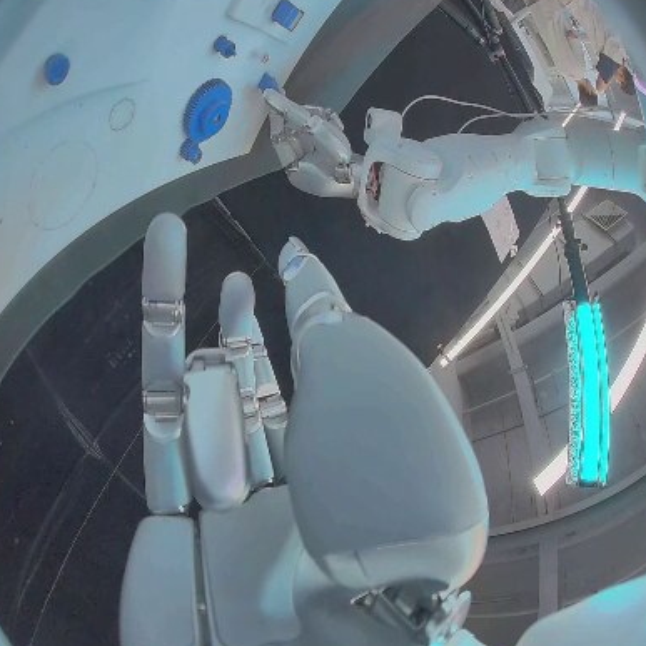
Between point (x=351, y=249) and point (x=176, y=189), the one closer to the camera is point (x=176, y=189).
Seen from the camera, of point (x=237, y=114) and point (x=504, y=424) the further one is point (x=504, y=424).
In camera coordinates, point (x=463, y=256) has a depth of 103.1 centimeters.
